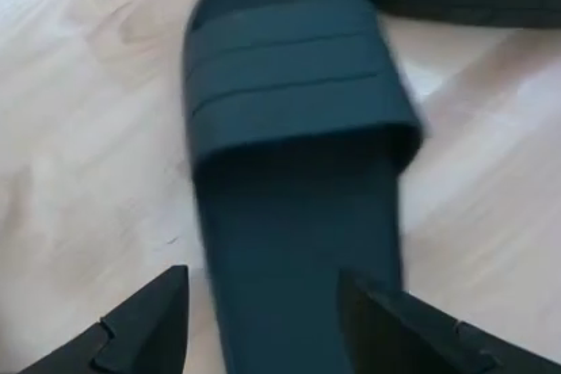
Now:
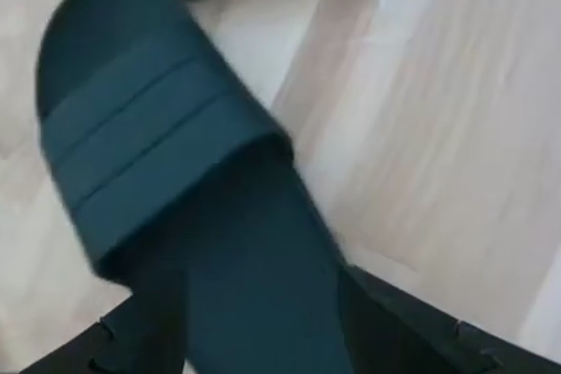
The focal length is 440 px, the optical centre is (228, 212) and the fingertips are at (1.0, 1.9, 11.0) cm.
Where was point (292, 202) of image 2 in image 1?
[376, 205]
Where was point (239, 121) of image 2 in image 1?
[388, 102]
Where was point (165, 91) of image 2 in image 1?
[333, 47]
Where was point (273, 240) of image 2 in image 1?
[345, 228]
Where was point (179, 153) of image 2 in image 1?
[325, 101]
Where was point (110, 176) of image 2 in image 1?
[251, 90]
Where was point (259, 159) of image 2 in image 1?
[373, 152]
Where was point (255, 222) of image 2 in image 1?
[336, 204]
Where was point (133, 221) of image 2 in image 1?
[256, 137]
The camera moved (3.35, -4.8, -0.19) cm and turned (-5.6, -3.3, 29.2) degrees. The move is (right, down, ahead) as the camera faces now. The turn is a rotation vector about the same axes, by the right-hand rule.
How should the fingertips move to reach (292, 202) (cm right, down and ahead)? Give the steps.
Same point in image 1: (376, 205)
Lens distortion: small
Corrected for the turn = (376, 205) rotated by (5.6, 3.3, -29.2) degrees = (372, 82)
Parallax in y = 82 - 202 = -120 px
Pixels from centre = 82 - 212 = -130 px
Depth = (focal length × move down - pixels from centre × move ahead) / parallax = (440 × (-4.8) - (-130) × (-0.19)) / (-120) = (-2112 - 24.7) / (-120) = -2136.7 / (-120) = 17.8 cm
Right of the camera = (x - centre x) × depth / focal length = (292 - 228) × 17.8 / 440 = 2.6 cm
Down from the camera = (y - centre y) × depth / focal length = (202 - 212) × 17.8 / 440 = -0.4 cm
Offset = (right, down, depth) - fingertips = (2.6, -0.4, 17.8) - (1.0, 1.9, 11.0) = (1.6, -2.3, 6.8) cm
Between the fingers? no
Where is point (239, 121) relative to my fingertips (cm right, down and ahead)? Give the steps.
Same point in image 1: (388, 102)
Lens distortion: small
Corrected for the turn = (388, 102) rotated by (5.6, 3.3, -29.2) degrees = (333, -21)
Parallax in y = -21 - 121 = -142 px
Pixels from centre = -21 - 212 = -233 px
Depth = (focal length × move down - pixels from centre × move ahead) / parallax = (440 × (-4.8) - (-233) × (-0.19)) / (-142) = (-2112 - 44.27) / (-142) = -2156.27 / (-142) = 15.2 cm
Right of the camera = (x - centre x) × depth / focal length = (239 - 228) × 15.2 / 440 = 0.4 cm
Down from the camera = (y - centre y) × depth / focal length = (121 - 212) × 15.2 / 440 = -3.1 cm
Offset = (right, down, depth) - fingertips = (0.4, -3.1, 15.2) - (1.0, 1.9, 11.0) = (-0.6, -5.0, 4.2) cm
Between the fingers? no
